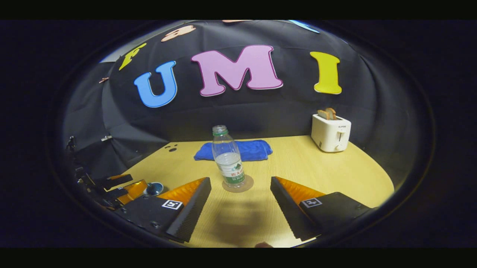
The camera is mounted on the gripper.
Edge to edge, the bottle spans 0.062m.
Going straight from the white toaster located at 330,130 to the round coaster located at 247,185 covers 0.403m.
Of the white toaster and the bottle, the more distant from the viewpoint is the white toaster.
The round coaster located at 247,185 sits 0.354m from the camera.
